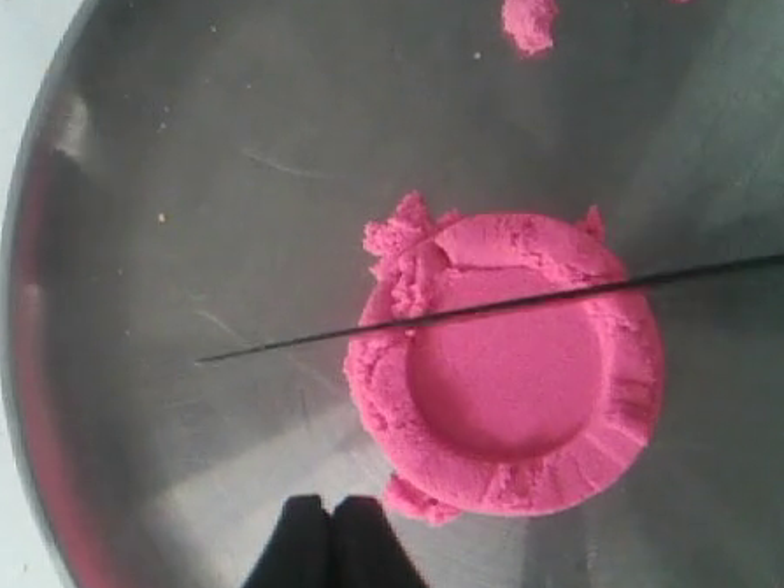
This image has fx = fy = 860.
the pink dough physical width: 2.5 inches.
the steel plate vs the black knife farther: The steel plate.
